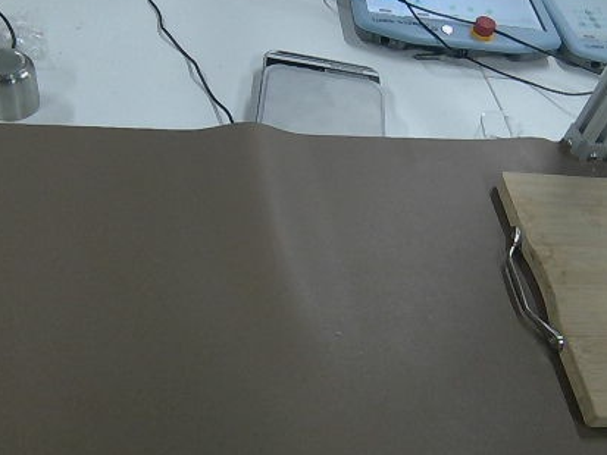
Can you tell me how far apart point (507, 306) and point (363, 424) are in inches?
6.46

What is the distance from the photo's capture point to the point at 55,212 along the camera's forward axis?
1.707ft

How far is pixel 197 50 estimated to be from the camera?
2.813ft

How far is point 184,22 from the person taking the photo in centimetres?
89.2

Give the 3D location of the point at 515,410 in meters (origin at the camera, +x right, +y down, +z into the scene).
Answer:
(0.149, 0.129, 0.475)

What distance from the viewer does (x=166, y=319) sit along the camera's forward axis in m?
0.48

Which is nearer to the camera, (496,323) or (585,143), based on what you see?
(496,323)

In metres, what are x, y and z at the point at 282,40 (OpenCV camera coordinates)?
(-0.027, -0.246, 0.903)

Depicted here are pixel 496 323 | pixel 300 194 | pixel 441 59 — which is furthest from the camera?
pixel 441 59

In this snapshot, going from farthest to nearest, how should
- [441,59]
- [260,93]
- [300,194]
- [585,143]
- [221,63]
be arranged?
[441,59] → [221,63] → [260,93] → [585,143] → [300,194]

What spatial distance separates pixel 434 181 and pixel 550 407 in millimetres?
225

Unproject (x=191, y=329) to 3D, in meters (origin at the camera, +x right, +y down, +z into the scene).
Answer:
(-0.077, 0.071, 0.474)

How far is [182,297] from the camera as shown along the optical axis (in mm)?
490

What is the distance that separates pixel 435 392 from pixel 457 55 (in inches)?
23.18

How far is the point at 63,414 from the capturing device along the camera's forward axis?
42.0cm

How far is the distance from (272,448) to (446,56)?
2.198ft

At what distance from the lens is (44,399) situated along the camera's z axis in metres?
0.42

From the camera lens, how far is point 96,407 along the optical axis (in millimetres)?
426

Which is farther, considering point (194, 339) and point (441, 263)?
point (441, 263)

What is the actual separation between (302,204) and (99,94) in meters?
0.33

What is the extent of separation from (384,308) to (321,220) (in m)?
0.09

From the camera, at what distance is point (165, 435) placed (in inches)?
16.62

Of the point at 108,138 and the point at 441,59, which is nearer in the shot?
the point at 108,138
